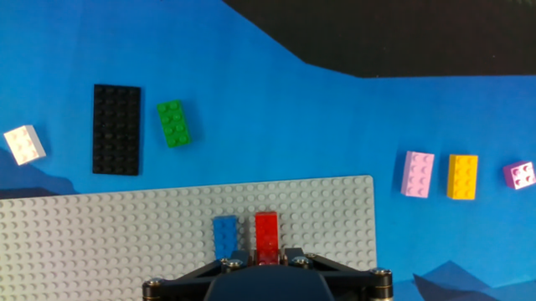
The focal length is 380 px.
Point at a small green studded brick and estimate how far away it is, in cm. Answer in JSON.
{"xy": [170, 109], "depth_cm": 26.7}
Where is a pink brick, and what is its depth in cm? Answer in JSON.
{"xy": [420, 160], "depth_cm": 27.4}
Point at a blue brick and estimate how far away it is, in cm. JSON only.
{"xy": [224, 222], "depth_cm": 27.0}
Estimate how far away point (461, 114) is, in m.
0.28
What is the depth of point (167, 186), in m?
0.28
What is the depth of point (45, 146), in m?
0.28
